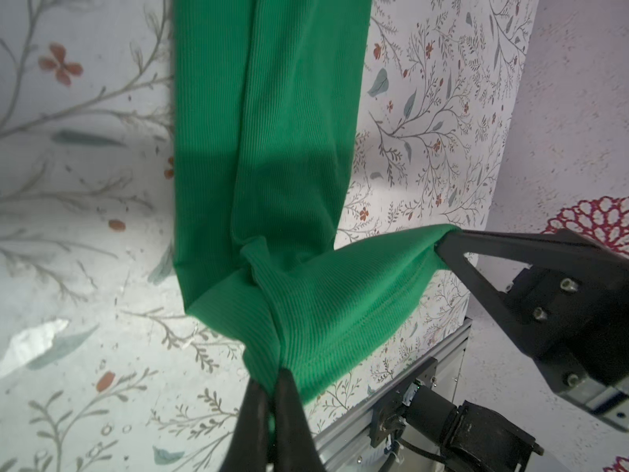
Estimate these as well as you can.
depth of the spot at pixel (357, 114)
Give it in mm. Just the number. 234
I want to know how far the spot at pixel (525, 70) is from the camera. Give it in mm. Just the number. 601
How far from the camera would you say the spot at pixel (229, 61) is, in mm? Just the number. 145
What's the camera depth reading for the spot at pixel (486, 208), in mm? Just the number. 582
The spot at pixel (177, 426) — depth, in mm? Just the number. 173
is the camera less than 150 millimeters away from the spot at pixel (418, 49) Nope
Say how far the spot at pixel (229, 61) is from the spot at pixel (525, 70). Give it in mm. Just the number. 685
